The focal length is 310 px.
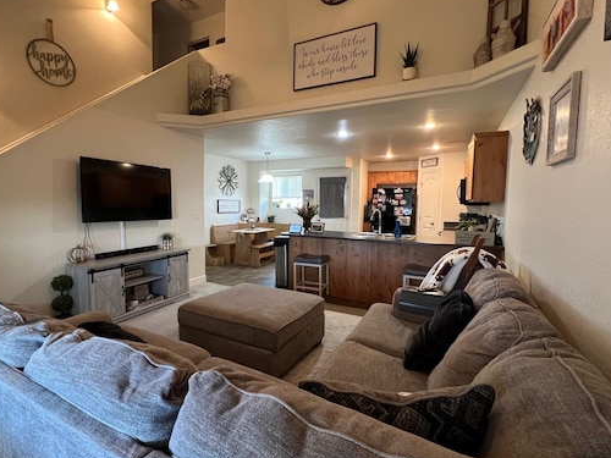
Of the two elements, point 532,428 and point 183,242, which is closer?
point 532,428

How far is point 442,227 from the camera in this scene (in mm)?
6427

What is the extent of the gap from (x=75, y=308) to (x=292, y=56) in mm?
3995

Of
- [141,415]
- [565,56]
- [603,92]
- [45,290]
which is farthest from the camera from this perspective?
[45,290]

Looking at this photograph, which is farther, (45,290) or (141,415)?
(45,290)

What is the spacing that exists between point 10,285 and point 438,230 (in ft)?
22.3

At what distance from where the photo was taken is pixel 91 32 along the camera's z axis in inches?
160

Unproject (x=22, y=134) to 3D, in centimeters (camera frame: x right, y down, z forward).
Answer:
(-346, -115, 342)

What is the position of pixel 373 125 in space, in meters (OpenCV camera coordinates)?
(0.89, -1.43, 4.31)

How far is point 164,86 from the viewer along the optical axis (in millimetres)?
4140

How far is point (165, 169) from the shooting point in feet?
13.7

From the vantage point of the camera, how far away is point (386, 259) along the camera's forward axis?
13.2 ft

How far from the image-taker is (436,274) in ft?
8.51

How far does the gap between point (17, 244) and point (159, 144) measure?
6.78 feet

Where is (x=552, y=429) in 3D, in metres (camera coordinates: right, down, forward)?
(0.52, 0.43, 0.71)

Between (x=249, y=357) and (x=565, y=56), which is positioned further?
(x=249, y=357)

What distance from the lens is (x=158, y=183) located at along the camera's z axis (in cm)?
406

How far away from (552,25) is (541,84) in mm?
445

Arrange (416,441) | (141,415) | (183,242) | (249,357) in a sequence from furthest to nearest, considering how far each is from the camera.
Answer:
1. (183,242)
2. (249,357)
3. (141,415)
4. (416,441)

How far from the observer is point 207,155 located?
673 cm

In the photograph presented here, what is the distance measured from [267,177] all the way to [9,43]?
4595mm

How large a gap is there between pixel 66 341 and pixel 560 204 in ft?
7.34

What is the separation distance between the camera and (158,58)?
639 cm
